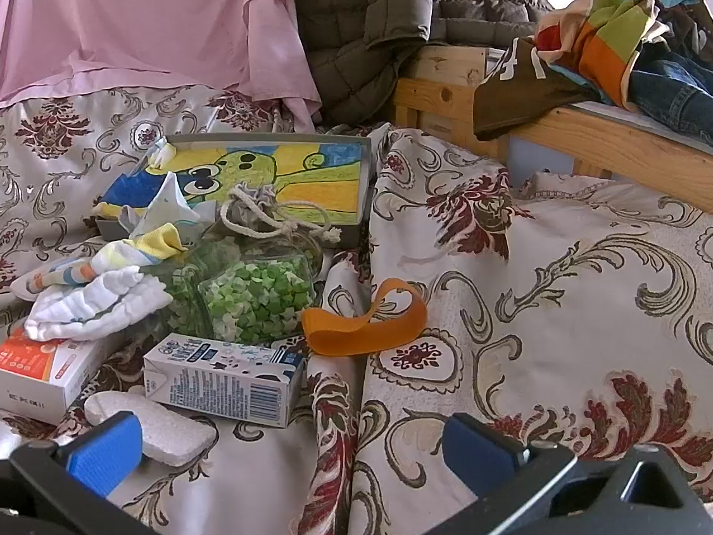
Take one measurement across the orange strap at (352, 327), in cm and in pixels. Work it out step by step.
Physical span ≈ 9.7 cm
Endpoints: (307, 344), (425, 301)
Span in pixels = √((425 − 307)² + (344 − 301)²) = 126 px
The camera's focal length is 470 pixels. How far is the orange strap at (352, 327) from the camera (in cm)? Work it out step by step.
Depth = focal length × physical span / span in pixels = 470 × 9.7 / 126 = 36.2 cm
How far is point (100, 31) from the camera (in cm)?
95.3
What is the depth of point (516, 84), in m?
0.51
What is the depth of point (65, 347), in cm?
34.4
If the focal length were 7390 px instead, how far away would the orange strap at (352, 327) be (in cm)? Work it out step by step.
Depth = focal length × physical span / span in pixels = 7390 × 9.7 / 126 = 568.9 cm
